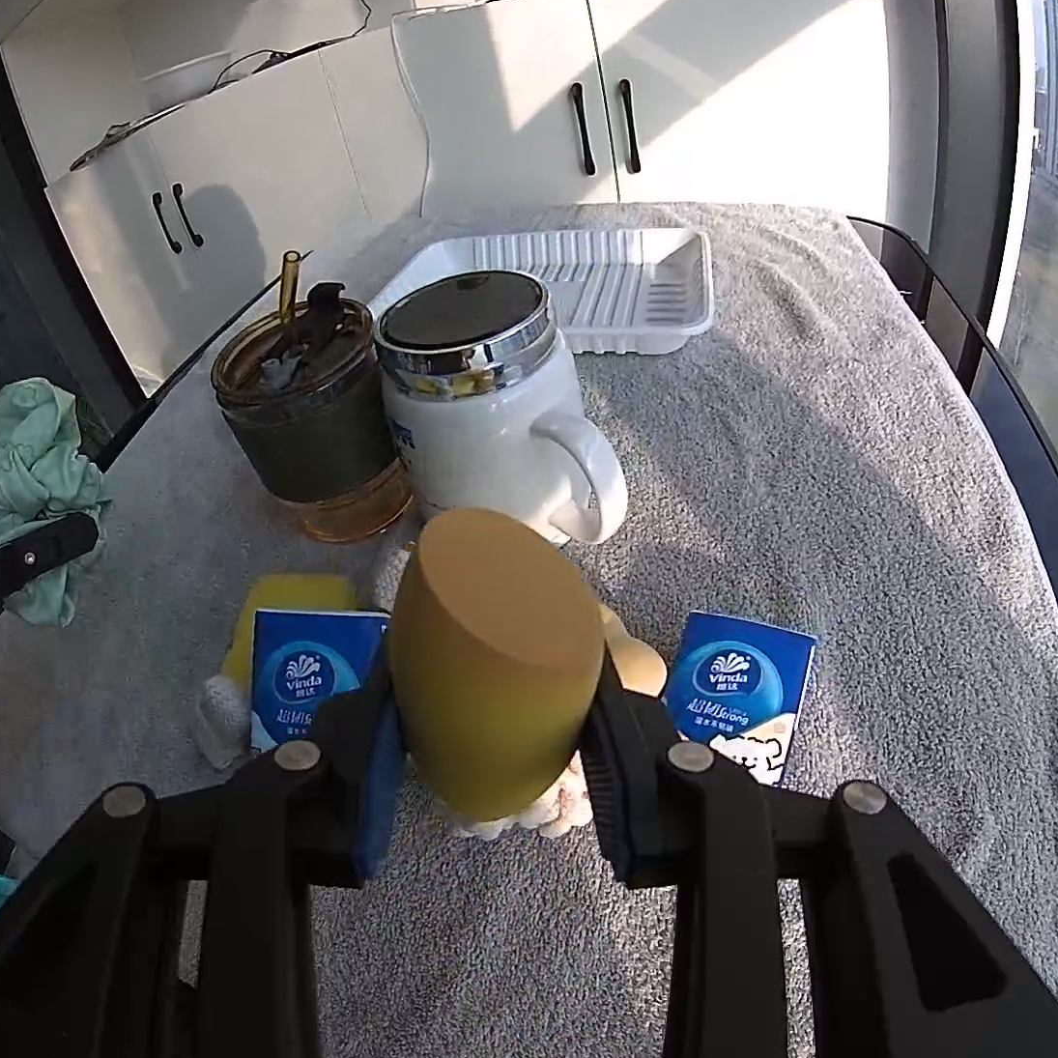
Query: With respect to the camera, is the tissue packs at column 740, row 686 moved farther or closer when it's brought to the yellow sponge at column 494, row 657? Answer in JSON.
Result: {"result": "closer"}
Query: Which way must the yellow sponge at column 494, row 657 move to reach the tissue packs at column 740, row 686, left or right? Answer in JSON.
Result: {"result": "right"}
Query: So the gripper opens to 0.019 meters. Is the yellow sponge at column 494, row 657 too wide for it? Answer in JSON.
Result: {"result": true}
